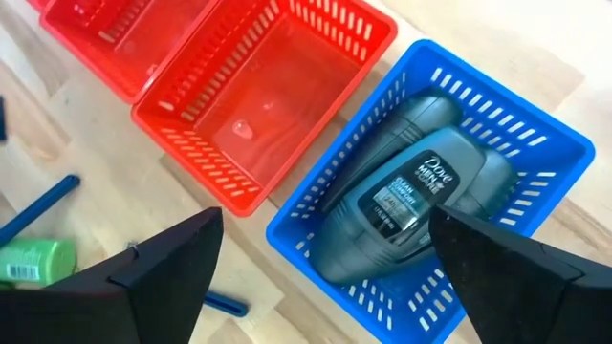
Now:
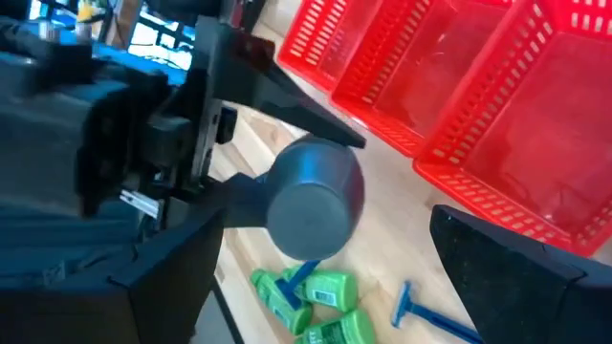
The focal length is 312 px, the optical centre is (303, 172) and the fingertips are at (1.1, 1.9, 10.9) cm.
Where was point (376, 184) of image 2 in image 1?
[113, 138]
